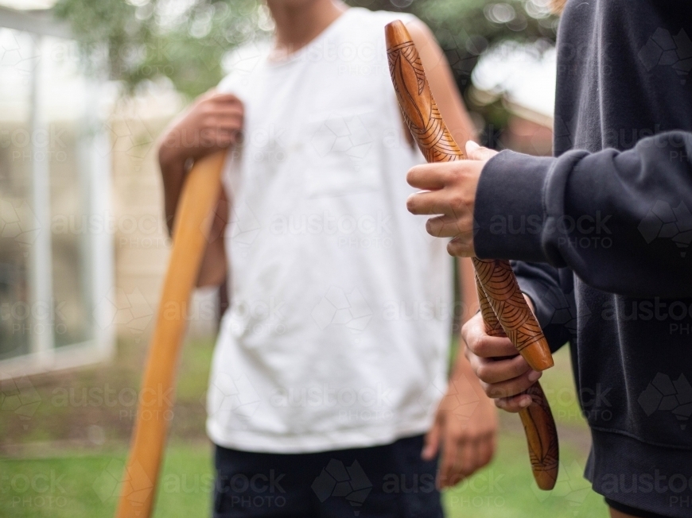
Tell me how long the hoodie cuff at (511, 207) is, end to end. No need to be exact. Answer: 4 in
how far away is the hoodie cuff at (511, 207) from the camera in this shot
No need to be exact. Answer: 44 in
